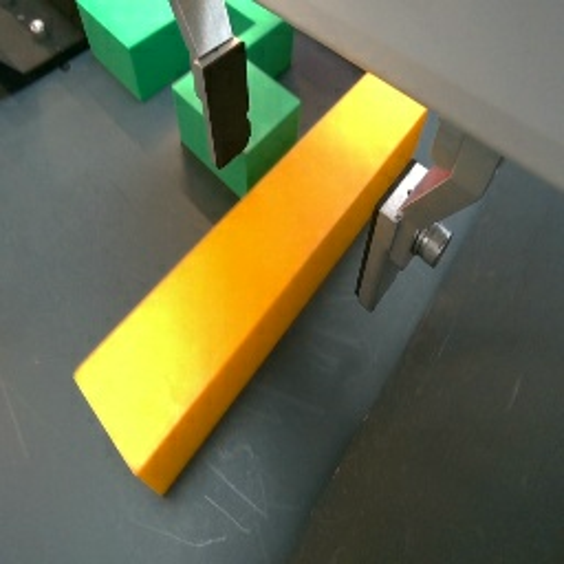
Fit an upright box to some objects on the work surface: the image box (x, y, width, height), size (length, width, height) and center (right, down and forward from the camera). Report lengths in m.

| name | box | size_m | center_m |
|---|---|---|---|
| yellow rectangular block | [75, 75, 350, 419] | [0.185, 0.040, 0.037] | [0.002, -0.011, 0.167] |

